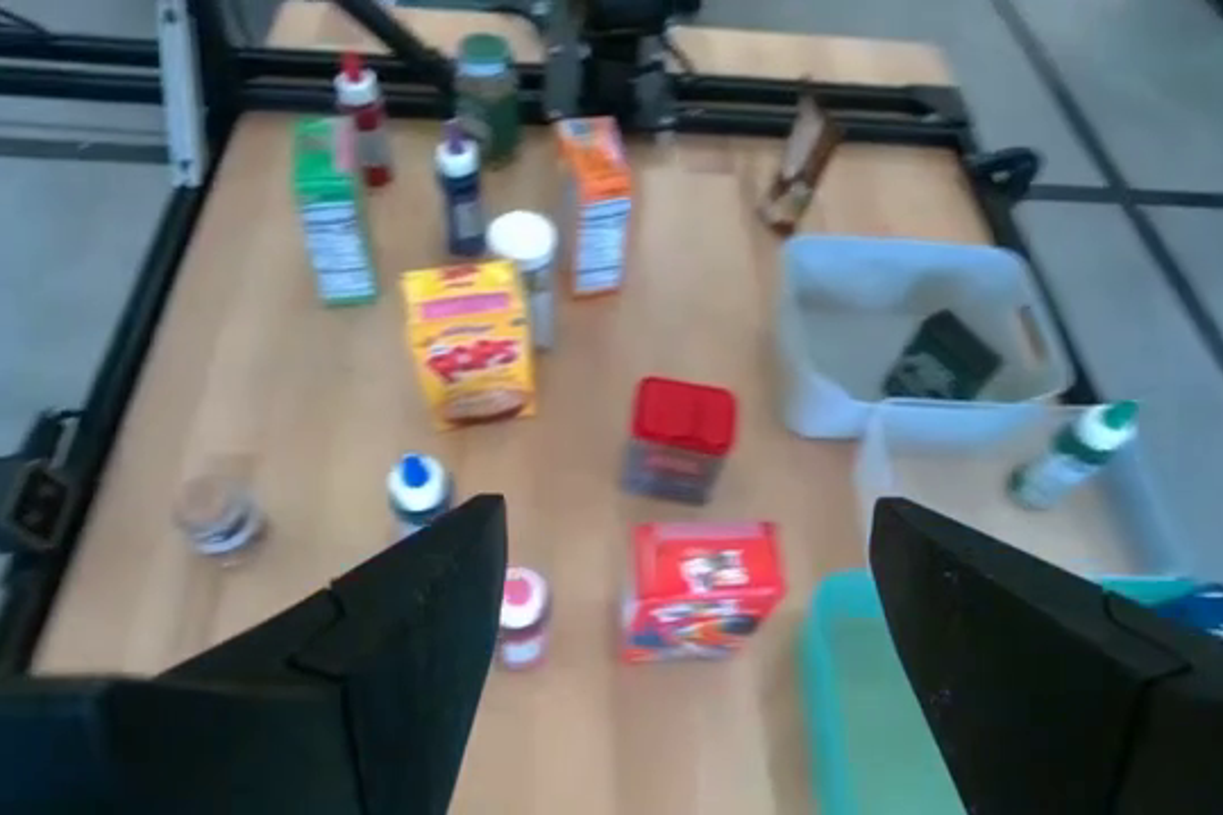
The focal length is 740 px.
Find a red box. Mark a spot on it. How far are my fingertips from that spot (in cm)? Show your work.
Where the fingertips would meet: at (699, 529), depth ≈ 10.9 cm
Red box: at (697, 584), depth ≈ 35.8 cm
Forward = object depth - fingertip depth = 35.8 - 10.9 = 24.9 cm
Right of the fingertips ≈ 2.4 cm
Down from the fingertips ≈ 6.9 cm
Total distance = sqrt(forward^2 + right^2 + down^2) = sqrt(24.9^2 + 2.4^2 + 6.9^2) = 25.9 cm
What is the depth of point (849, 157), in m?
0.741
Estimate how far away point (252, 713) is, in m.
0.047
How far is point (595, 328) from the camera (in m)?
0.595
